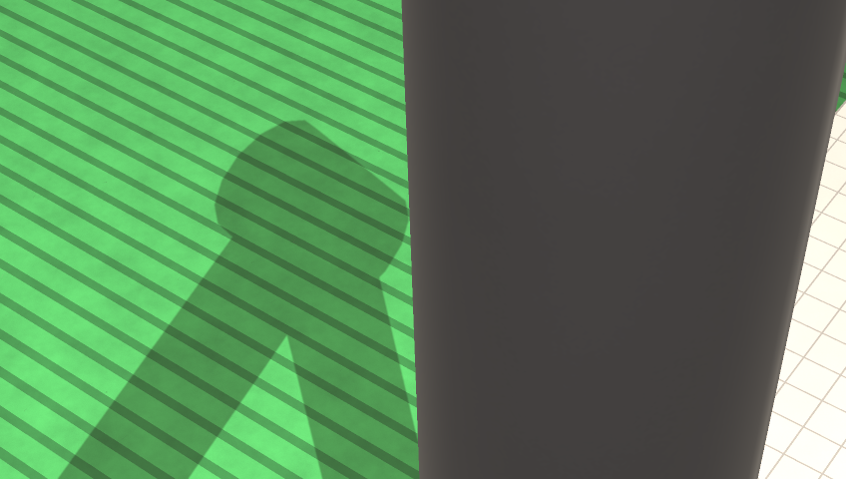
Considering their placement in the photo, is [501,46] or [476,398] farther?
[476,398]

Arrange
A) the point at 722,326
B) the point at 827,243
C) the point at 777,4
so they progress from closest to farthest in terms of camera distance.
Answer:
the point at 777,4
the point at 722,326
the point at 827,243

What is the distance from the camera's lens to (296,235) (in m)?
2.068

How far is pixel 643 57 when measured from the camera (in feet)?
0.501

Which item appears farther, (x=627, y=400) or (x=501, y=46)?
(x=627, y=400)

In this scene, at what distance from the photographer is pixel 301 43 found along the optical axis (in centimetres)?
236.0

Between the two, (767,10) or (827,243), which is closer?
(767,10)

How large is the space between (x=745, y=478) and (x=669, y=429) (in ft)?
0.086

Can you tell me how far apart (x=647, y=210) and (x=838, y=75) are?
0.092ft

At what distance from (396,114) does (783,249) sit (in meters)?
2.065

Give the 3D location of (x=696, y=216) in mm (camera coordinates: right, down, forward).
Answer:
(29, -3, 169)

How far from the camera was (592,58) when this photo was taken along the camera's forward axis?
154 millimetres

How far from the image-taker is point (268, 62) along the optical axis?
2.329 m

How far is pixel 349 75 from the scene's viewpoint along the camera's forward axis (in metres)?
2.303

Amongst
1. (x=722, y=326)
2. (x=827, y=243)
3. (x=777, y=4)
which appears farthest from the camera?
(x=827, y=243)

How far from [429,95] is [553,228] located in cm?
2.0

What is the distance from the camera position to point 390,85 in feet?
7.496

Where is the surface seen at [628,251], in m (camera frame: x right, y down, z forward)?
(0.022, 0.001, 0.171)

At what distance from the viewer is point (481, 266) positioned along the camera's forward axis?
0.182 meters

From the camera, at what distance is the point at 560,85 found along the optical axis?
15.7cm

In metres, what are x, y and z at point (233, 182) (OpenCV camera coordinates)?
(-0.257, -0.078, 2.144)

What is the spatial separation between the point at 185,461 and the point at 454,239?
5.470 ft

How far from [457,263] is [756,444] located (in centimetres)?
5.6
